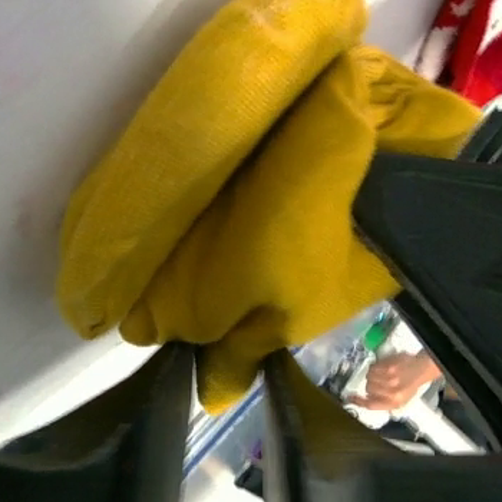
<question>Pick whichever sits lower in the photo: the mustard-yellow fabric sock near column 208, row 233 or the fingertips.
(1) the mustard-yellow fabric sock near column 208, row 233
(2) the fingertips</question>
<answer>(2)</answer>
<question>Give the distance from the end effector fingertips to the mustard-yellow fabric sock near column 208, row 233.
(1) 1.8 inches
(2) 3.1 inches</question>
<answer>(1)</answer>
